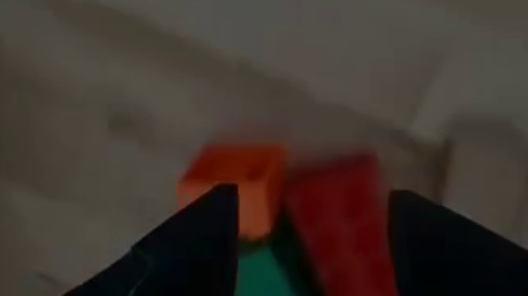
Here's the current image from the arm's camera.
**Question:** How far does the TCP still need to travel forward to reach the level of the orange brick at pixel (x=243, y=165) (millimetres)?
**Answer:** 76 millimetres

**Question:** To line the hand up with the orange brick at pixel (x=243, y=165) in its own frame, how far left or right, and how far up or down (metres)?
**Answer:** 0.020 metres to the left, 0.029 metres down

